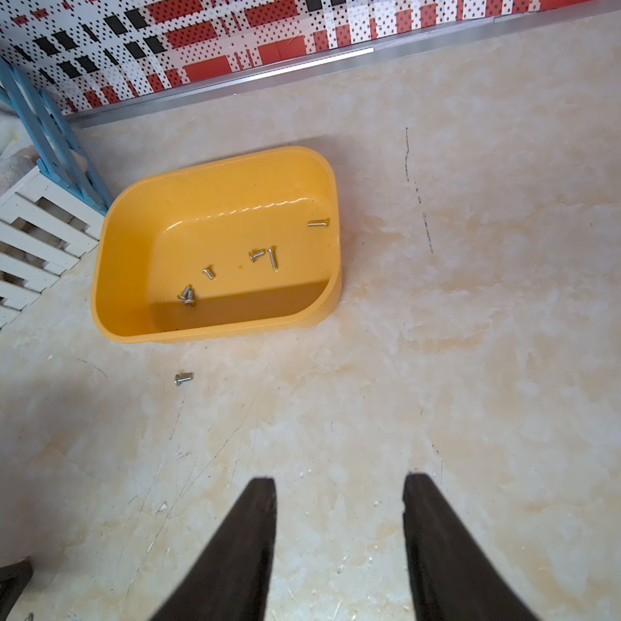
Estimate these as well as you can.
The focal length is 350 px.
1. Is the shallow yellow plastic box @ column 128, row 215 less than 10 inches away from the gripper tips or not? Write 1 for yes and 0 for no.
0
